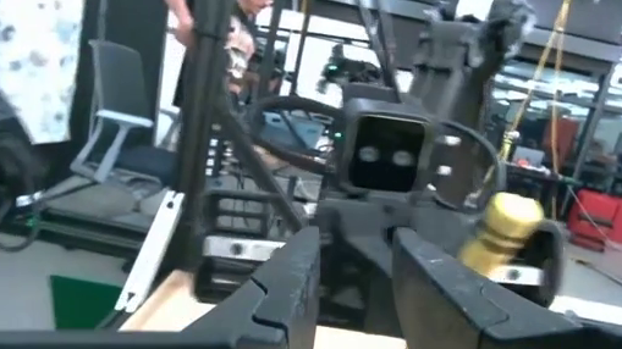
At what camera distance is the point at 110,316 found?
416 mm

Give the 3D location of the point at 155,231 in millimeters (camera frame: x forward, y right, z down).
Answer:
(490, -189, 70)

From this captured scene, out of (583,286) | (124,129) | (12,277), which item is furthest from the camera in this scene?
(583,286)

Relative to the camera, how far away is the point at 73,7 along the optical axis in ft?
8.628

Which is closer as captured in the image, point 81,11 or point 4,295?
point 4,295

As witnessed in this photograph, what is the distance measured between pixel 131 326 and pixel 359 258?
33.9 centimetres

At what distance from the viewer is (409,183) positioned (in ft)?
0.705

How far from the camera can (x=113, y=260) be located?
1.863 feet

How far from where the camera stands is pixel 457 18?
39.1 centimetres

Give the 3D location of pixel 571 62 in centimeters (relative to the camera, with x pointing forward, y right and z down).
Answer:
(391.8, 264.7, -113.7)

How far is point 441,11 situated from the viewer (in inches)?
16.10

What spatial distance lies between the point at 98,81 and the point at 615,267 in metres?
4.284

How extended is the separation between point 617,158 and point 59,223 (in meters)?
4.994

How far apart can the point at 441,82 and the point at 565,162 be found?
454.6cm

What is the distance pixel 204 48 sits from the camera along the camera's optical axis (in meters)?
0.485

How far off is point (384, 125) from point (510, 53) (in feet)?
0.863

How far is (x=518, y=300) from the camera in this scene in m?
0.066

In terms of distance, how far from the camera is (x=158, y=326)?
41.6 centimetres

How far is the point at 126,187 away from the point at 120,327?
6.878 feet

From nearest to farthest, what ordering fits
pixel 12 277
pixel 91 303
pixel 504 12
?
pixel 504 12 → pixel 91 303 → pixel 12 277

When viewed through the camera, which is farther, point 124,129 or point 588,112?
point 588,112

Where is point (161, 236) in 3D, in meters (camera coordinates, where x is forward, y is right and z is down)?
(0.489, -0.181, 0.075)

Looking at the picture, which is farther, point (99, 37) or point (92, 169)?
point (99, 37)
